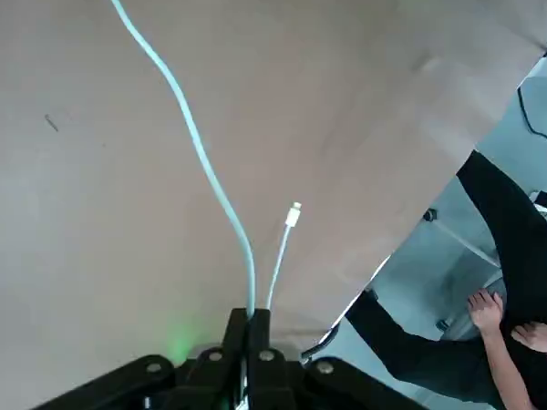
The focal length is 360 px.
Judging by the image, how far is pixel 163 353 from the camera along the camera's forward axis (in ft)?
1.879

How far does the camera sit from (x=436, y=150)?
1.699ft

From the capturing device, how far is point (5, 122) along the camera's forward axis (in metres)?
0.387

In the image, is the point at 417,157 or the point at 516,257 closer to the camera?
the point at 417,157

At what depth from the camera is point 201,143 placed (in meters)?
0.441

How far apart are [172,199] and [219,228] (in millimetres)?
76

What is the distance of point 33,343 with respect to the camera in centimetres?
51.1

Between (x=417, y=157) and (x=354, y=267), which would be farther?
(x=354, y=267)

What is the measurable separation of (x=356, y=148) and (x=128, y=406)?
1.461 feet

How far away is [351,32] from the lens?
423 mm

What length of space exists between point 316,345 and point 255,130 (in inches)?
16.24

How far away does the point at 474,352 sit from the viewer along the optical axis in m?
1.187

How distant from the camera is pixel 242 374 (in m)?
0.125

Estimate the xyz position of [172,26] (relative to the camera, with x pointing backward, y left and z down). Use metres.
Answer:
(-0.383, 0.109, -0.192)

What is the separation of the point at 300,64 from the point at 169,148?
0.189 m

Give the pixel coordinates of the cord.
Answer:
[206, 162]

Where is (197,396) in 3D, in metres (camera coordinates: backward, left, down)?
(-0.081, 0.018, 0.045)

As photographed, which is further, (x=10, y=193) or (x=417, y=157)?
(x=417, y=157)
